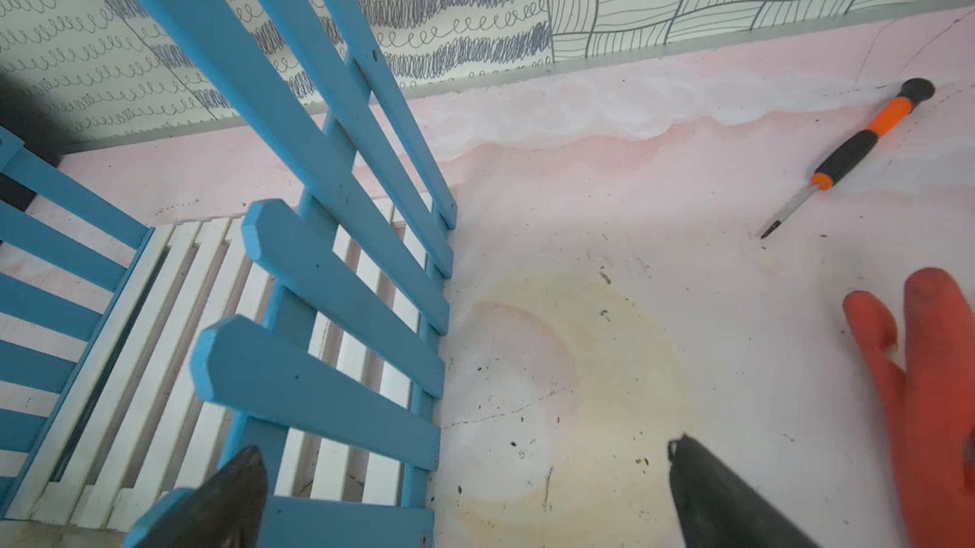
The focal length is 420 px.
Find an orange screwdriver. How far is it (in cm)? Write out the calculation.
Location: (849, 153)
Endpoints: (762, 232), (927, 80)
Size in pixels = √((927 − 762)² + (232 − 80)²) = 224 px
Real size ≈ 13.6 cm
Depth = focal length × real size ÷ size in pixels = 420 × 13.6 ÷ 224 = 25.5 cm
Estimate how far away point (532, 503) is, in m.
0.21
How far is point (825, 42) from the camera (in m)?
0.31
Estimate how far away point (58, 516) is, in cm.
26.6
